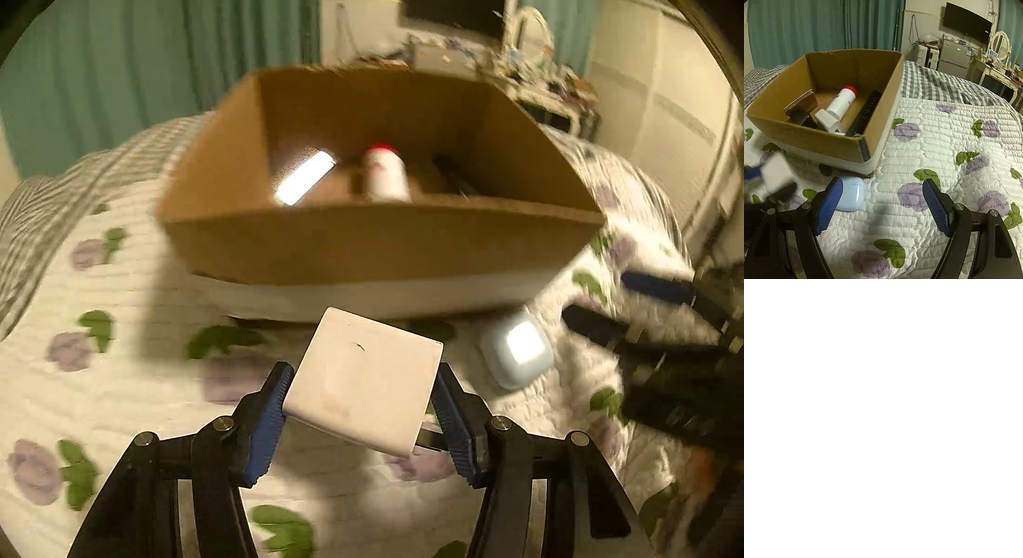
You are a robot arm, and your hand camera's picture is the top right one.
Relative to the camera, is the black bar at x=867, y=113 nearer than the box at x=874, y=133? no
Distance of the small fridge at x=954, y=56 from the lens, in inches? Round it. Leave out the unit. 48
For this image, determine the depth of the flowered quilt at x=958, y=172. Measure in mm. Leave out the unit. 183
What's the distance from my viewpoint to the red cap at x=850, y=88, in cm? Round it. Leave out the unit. 24
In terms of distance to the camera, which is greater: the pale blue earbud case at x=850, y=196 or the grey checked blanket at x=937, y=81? grey checked blanket
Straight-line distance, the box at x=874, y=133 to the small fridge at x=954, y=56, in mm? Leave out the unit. 1725
